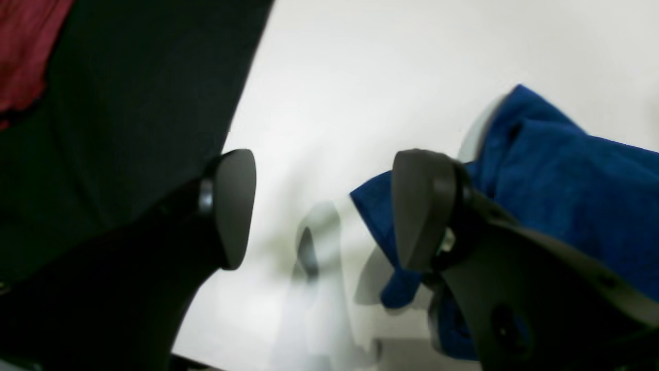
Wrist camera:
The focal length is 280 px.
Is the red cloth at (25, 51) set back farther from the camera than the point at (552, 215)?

Yes

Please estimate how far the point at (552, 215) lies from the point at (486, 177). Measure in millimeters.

About 45 mm

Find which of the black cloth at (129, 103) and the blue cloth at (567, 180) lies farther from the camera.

The black cloth

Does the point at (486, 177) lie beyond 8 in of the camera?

No

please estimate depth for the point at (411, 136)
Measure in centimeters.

About 19.2 cm

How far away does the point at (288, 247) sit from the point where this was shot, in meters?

About 0.183 m

